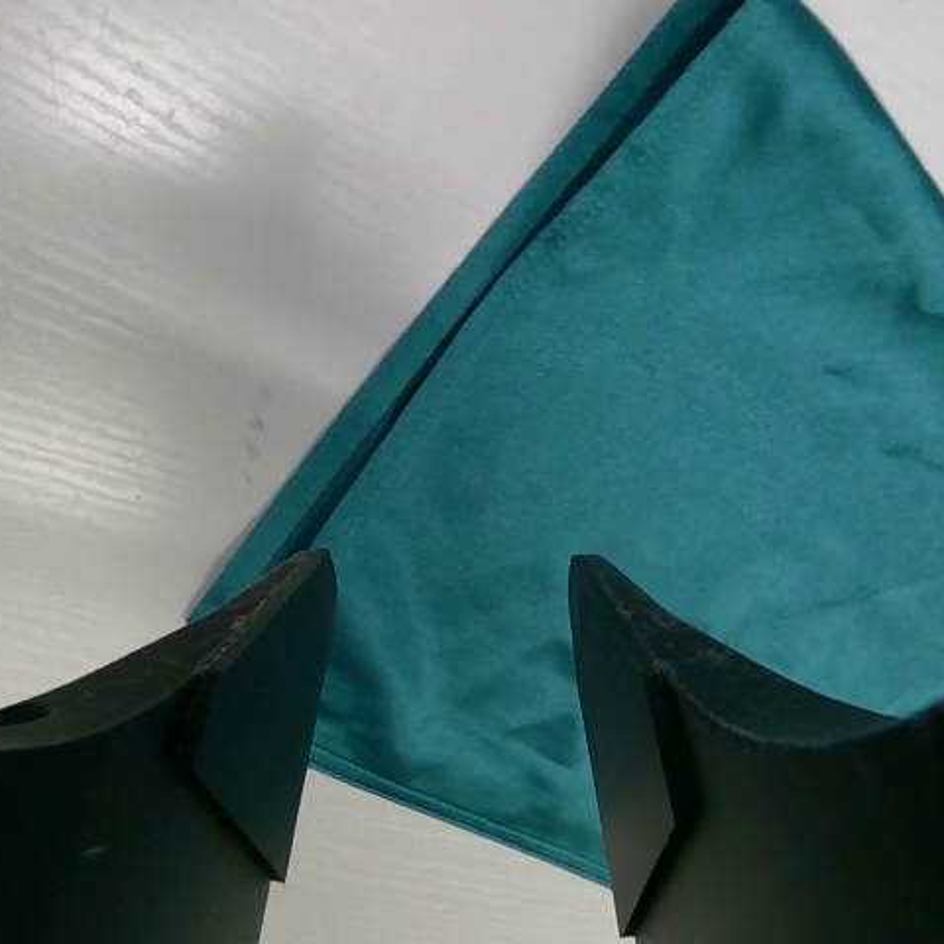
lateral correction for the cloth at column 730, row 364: Right
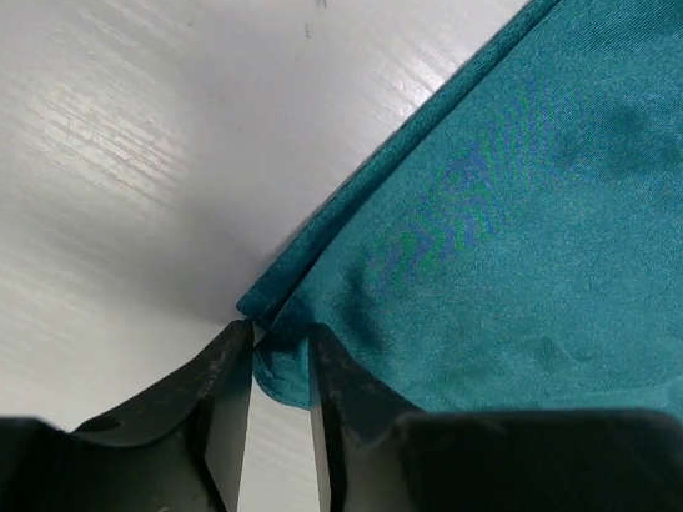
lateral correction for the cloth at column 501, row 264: Right
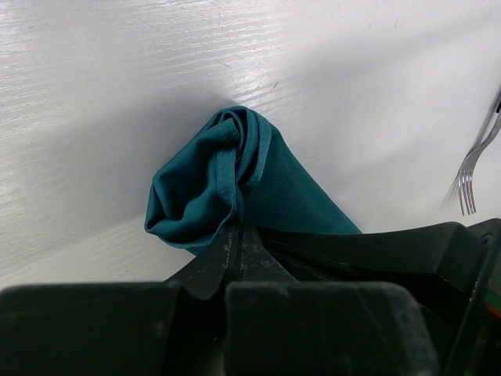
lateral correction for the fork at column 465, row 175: Right
